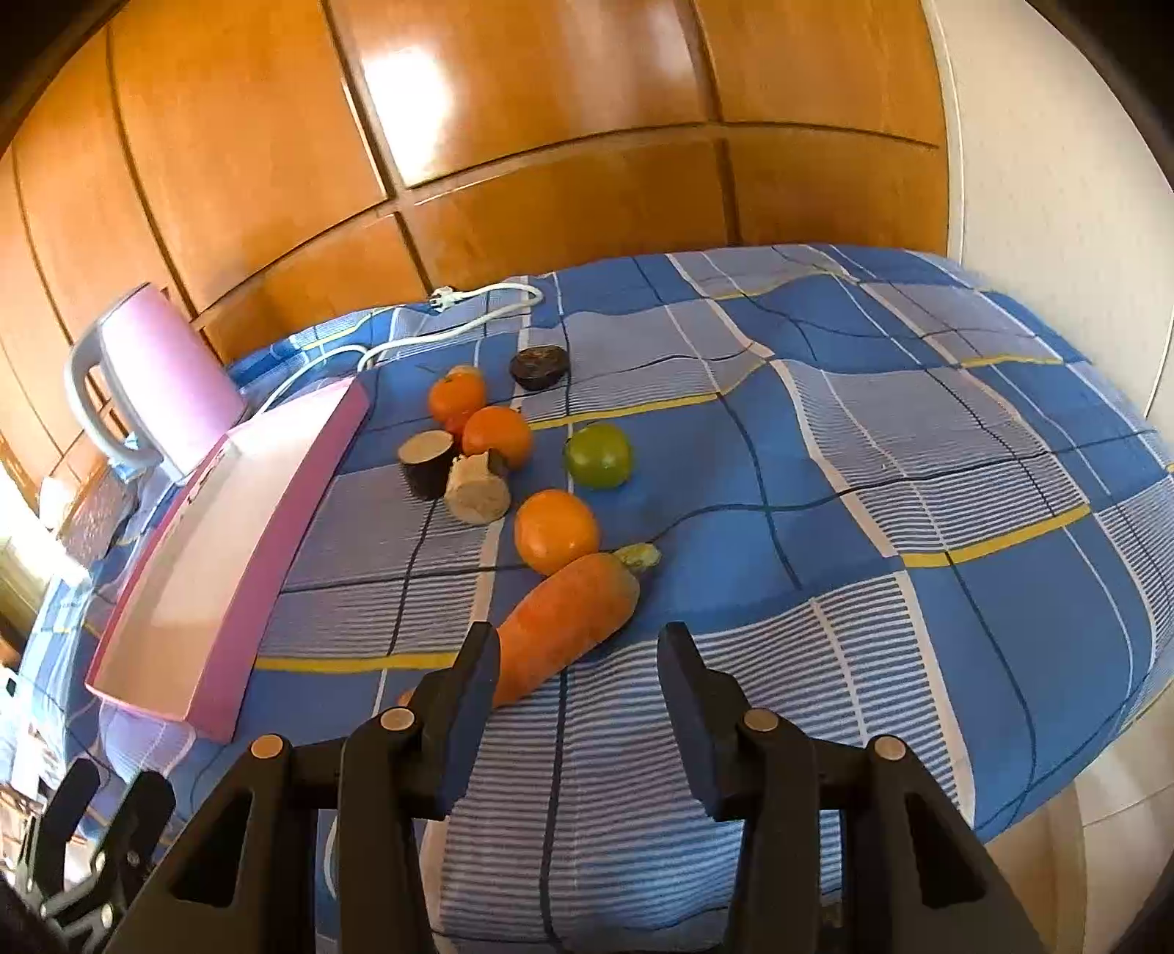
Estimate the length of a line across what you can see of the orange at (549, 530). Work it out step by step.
Real size: about 3.5 cm
Edge pixels: (515, 548), (591, 510)
Size in pixels = sqrt((591 - 515)^2 + (548 - 510)^2) = 85 px
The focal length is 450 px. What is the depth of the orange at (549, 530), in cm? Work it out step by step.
Depth = focal length * real size / size in pixels = 450 * 3.5 / 85 = 18.5 cm
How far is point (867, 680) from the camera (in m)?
0.118
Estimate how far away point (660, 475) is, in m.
0.222
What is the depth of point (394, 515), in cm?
24.9
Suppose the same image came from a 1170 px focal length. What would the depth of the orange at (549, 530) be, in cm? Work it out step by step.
Depth = focal length * real size / size in pixels = 1170 * 3.5 / 85 = 48.2 cm
